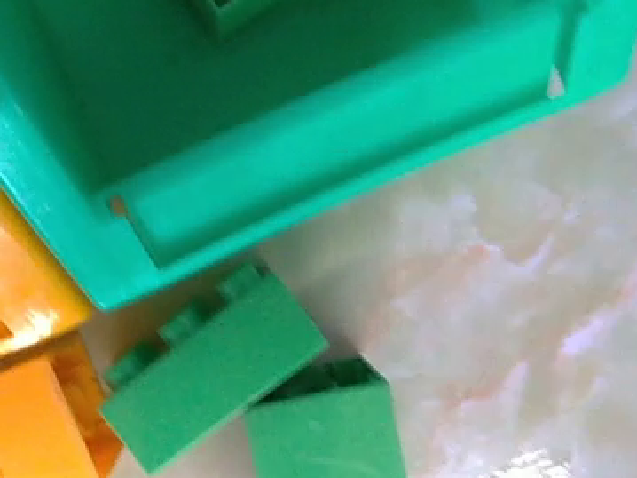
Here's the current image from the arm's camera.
What depth does the camera see the green bin at (341, 157) at?
Answer:
0.141 meters
Give me the range from the camera to the spot at pixel (382, 137).
Answer:
0.142 meters
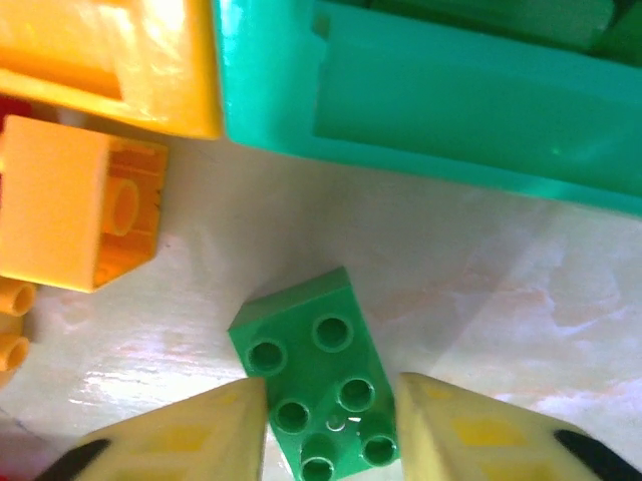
What depth does the camera see the green brick at (316, 385) at?
Answer:
0.091 meters
Give me the range from the camera to the spot at pixel (234, 314).
Answer:
0.111 meters
